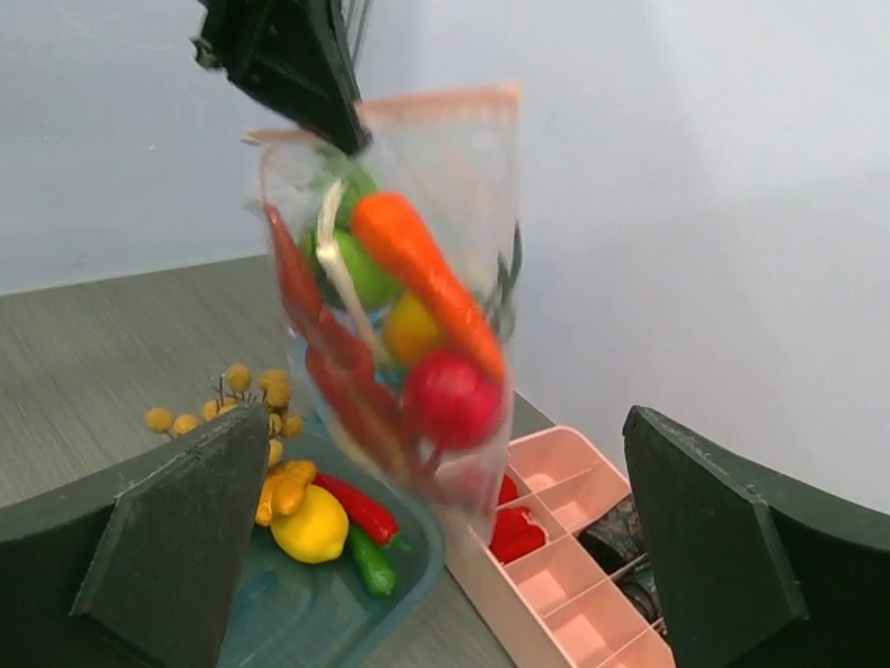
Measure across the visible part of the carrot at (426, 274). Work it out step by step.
True size ≈ 13.8 cm
Edge pixels: (364, 197), (504, 371)
Size in pixels = √((504 − 364)² + (371 − 197)²) = 223 px
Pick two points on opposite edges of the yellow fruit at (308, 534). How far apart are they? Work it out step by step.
True size ≈ 6.4 cm
Edge pixels: (288, 554), (340, 504)
Size in pixels = √((340 − 288)² + (554 − 504)²) = 72 px
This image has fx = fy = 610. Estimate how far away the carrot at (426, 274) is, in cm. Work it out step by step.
Depth = focal length × true size ÷ size in pixels = 610 × 13.8 ÷ 223 = 37.7 cm
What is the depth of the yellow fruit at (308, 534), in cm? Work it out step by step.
Depth = focal length × true size ÷ size in pixels = 610 × 6.4 ÷ 72 = 54.2 cm
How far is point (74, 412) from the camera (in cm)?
65.5
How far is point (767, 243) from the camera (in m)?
0.672
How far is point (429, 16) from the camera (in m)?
0.891
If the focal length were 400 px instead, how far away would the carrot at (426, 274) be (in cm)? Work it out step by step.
Depth = focal length × true size ÷ size in pixels = 400 × 13.8 ÷ 223 = 24.8 cm
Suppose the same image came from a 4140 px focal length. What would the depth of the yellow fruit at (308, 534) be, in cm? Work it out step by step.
Depth = focal length × true size ÷ size in pixels = 4140 × 6.4 ÷ 72 = 368.0 cm
